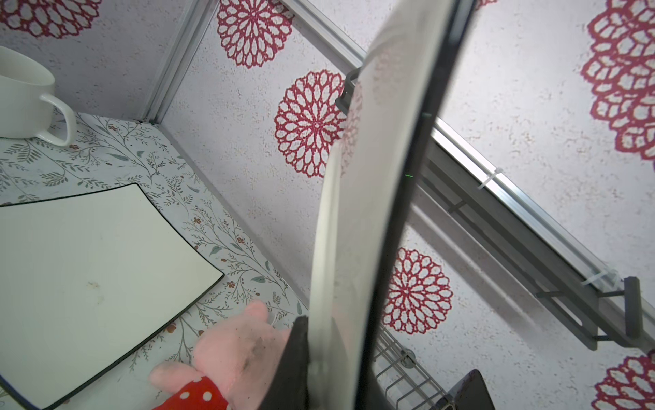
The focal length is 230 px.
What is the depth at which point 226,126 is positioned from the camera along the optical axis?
0.57 m

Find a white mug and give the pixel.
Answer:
[25,96]

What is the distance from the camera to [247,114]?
551 mm

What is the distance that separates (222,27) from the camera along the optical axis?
0.55 meters

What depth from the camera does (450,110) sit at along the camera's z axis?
1.334 feet

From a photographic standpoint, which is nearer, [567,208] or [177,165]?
[567,208]

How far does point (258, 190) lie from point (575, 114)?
0.59 meters

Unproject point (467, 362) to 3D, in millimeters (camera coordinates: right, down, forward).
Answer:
(279, 298, 448)

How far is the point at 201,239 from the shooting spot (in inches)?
17.07

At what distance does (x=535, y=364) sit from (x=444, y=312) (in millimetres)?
161

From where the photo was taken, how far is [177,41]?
55.7cm

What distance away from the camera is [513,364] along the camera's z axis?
0.42 metres

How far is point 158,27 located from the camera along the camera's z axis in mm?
520

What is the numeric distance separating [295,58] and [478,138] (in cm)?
39.2

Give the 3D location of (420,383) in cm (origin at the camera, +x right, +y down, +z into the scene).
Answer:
(19.5, 35.2, 46.8)

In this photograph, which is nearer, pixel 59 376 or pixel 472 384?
pixel 59 376

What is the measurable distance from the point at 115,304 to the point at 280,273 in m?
0.29

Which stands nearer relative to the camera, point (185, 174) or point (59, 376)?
point (59, 376)
